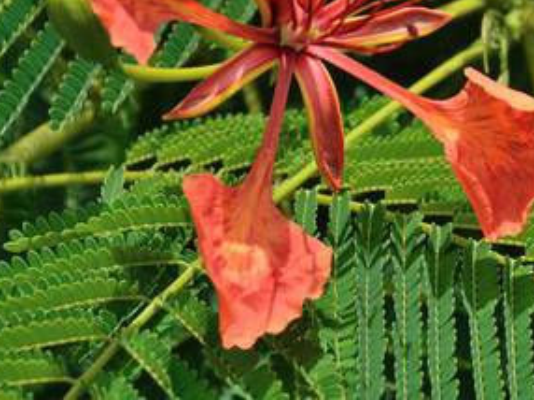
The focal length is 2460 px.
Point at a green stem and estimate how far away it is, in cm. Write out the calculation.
Location: (385, 114)
Edge pixels: (275, 195), (482, 42)
Size in pixels = sqrt((482 - 275)^2 + (195 - 42)^2) = 257 px
Actual size ≈ 5.1 cm
Distance from the camera = focal length * actual size / size in pixels = 2460 * 5.1 / 257 = 48.8 cm
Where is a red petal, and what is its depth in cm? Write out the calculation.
Location: (254, 243)
Edge pixels: (258, 337), (281, 60)
Size in pixels = sqrt((281 - 258)^2 + (337 - 60)^2) = 278 px
Actual size ≈ 4.9 cm
Distance from the camera = focal length * actual size / size in pixels = 2460 * 4.9 / 278 = 43.4 cm
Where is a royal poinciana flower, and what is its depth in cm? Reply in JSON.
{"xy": [337, 30], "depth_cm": 46.8}
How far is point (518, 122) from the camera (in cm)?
43.6
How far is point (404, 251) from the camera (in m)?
0.460
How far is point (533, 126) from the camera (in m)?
0.436
